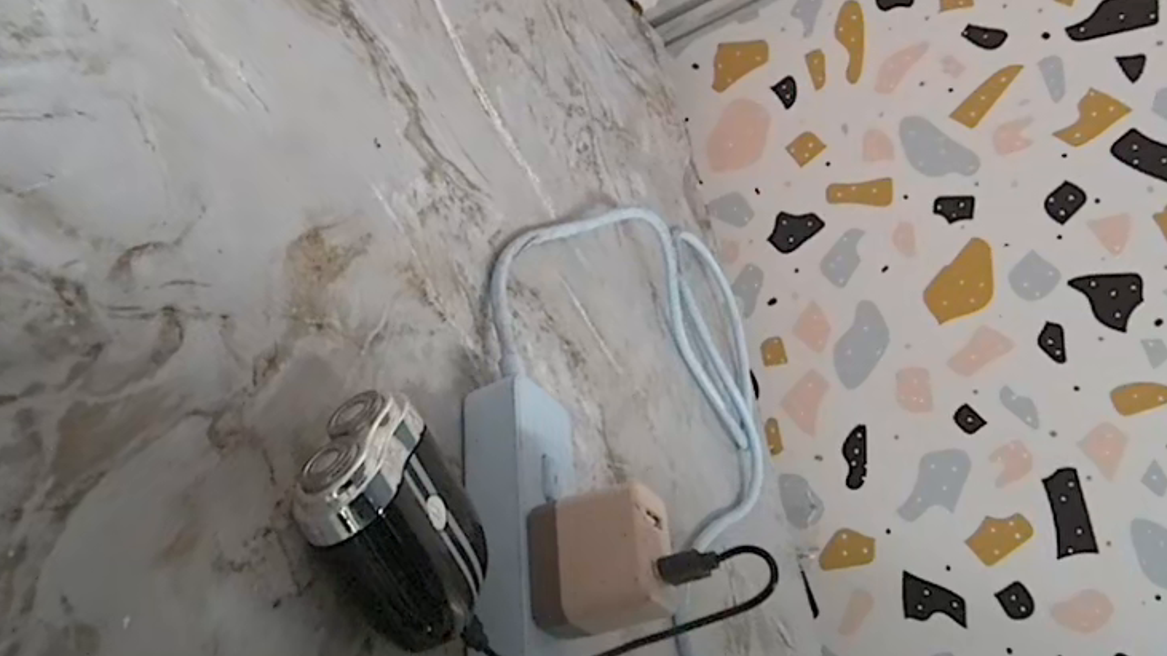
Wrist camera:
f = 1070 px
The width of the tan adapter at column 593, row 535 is two inches.
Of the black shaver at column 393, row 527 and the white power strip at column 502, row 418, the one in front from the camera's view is the black shaver.
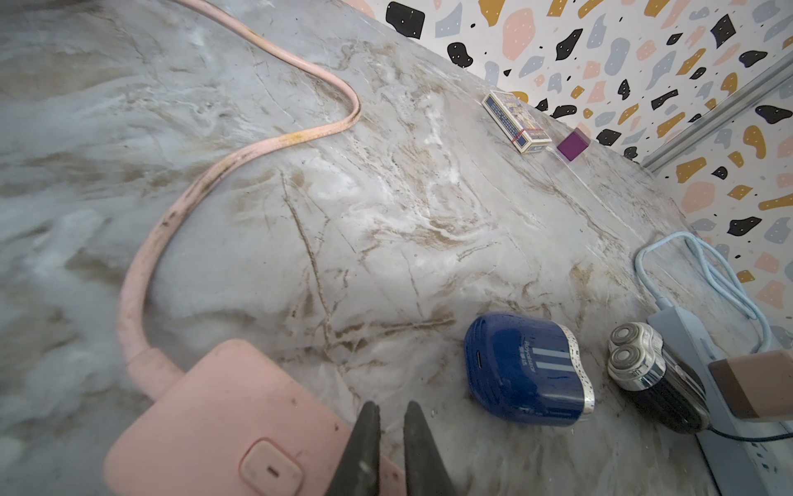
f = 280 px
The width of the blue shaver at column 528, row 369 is three inches.
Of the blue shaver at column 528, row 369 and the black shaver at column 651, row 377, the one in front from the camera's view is the blue shaver.
